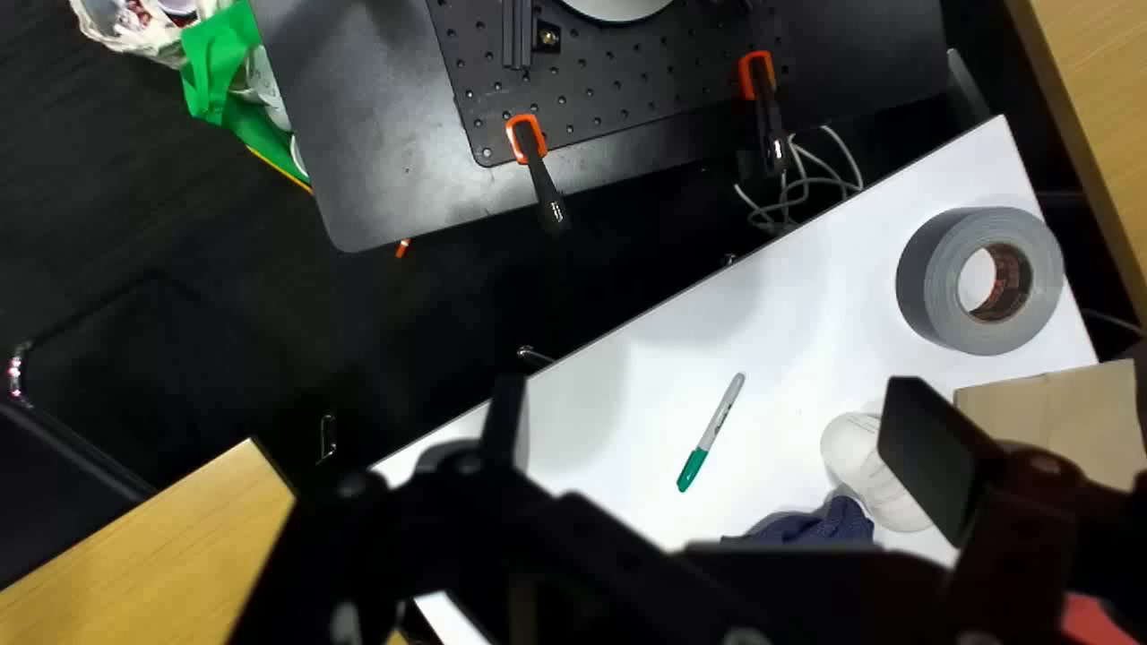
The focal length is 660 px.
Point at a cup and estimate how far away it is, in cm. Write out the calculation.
Pixel: (863, 460)
Endpoints: (839, 415), (895, 531)
Size in pixels = √((895 - 839)² + (531 - 415)²) = 129 px
Physical size ≈ 11.9 cm
Distance from the camera = focal length · physical size / size in pixels = 660 · 11.9 / 129 = 60.9 cm
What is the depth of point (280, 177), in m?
1.262
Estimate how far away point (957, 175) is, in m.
0.657
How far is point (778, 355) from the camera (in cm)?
67.1
